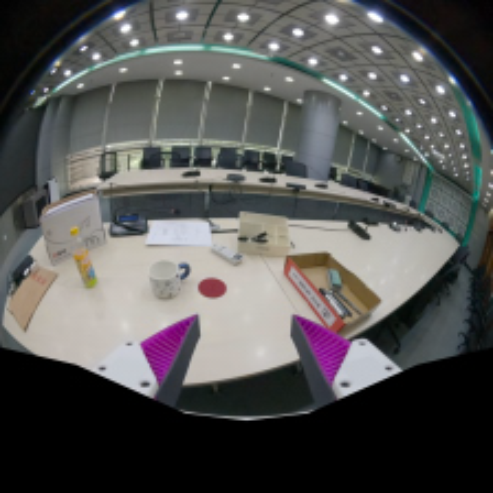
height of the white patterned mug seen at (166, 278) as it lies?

Around 3 inches.

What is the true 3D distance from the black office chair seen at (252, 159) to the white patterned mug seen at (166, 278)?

Around 215 inches.

